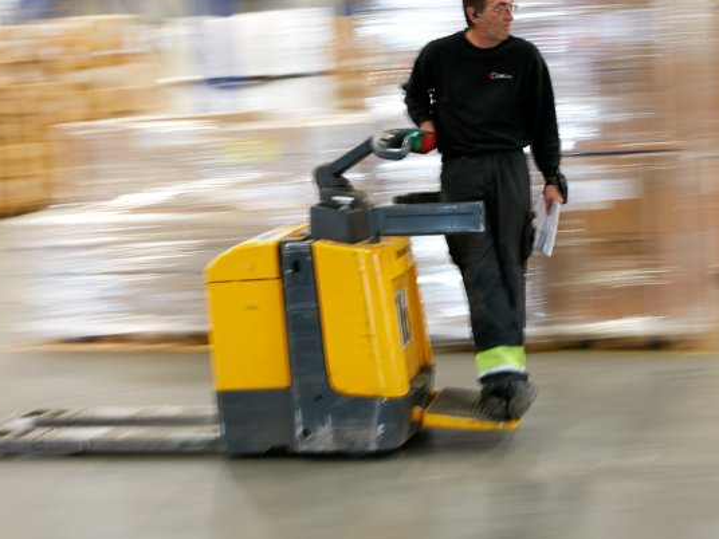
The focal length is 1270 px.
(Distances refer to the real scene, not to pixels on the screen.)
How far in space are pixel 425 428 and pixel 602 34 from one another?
6.93ft

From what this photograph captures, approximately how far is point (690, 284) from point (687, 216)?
0.32 meters

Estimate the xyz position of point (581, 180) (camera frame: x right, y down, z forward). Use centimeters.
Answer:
(102, -41, 583)

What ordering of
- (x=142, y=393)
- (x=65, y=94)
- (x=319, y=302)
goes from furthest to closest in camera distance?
(x=65, y=94), (x=142, y=393), (x=319, y=302)

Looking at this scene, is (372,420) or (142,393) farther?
(142,393)

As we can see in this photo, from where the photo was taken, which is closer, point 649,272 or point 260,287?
point 260,287

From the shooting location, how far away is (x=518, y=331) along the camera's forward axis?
14.9 feet

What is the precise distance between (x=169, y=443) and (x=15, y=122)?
8.60 meters

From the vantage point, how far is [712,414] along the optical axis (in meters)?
4.75

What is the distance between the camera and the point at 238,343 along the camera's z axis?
4.44m

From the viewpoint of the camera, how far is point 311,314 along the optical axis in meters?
4.33

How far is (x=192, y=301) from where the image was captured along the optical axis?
650cm

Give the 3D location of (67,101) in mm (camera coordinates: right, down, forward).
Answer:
(-2769, -1598, 12137)

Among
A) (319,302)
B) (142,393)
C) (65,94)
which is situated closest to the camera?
(319,302)

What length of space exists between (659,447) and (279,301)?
1.41 metres

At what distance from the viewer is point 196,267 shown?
6.40 metres

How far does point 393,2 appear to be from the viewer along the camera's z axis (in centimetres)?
600

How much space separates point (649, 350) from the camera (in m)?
5.88

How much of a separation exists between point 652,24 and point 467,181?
1.70 metres

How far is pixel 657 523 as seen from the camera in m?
3.63

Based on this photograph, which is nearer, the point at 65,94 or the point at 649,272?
the point at 649,272

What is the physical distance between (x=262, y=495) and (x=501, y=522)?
84cm

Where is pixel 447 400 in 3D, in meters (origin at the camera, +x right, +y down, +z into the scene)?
(0.32, 0.47, 4.58)
